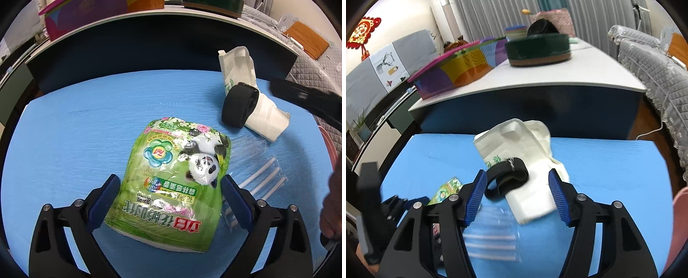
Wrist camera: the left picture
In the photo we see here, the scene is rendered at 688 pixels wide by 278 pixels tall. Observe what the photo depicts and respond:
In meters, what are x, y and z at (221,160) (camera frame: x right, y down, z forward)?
(0.045, 0.019, 0.112)

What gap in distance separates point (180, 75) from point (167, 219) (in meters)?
0.190

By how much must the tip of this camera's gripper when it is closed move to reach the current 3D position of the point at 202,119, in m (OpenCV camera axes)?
(0.036, -0.058, 0.017)

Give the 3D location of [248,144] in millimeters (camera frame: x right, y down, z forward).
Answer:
(90, 6, 135)

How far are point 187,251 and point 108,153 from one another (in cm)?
11.8

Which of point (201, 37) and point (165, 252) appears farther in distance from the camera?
point (201, 37)

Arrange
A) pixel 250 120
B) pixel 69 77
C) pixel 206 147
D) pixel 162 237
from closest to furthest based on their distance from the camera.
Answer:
pixel 162 237 → pixel 206 147 → pixel 250 120 → pixel 69 77

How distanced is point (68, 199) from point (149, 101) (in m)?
0.151

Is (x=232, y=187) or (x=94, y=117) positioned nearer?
(x=232, y=187)

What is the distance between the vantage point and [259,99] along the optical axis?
0.503 ft

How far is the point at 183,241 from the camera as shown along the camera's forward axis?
7.6cm

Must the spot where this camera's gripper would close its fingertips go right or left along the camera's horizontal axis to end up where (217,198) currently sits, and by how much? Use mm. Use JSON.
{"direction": "right", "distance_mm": 38}

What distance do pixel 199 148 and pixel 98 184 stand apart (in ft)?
0.335

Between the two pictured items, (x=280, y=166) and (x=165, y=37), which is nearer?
(x=280, y=166)

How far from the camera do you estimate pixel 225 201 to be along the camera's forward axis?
0.103 meters

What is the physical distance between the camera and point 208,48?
0.163 metres

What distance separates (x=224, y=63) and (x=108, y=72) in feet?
0.605

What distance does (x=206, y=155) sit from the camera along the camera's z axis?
0.362 feet

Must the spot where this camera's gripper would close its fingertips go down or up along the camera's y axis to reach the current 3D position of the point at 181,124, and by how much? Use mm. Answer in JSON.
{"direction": "up", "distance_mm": 49}

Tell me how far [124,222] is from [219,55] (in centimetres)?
17.5

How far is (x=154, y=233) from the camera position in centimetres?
7.9

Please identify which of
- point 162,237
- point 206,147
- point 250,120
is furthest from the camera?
point 250,120

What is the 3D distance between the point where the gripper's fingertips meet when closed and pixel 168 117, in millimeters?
62

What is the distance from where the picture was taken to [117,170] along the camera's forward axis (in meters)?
0.117

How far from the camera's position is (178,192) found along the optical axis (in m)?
0.095

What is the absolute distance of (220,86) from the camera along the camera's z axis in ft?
0.590

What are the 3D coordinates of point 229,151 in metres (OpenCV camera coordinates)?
(0.057, 0.012, 0.119)
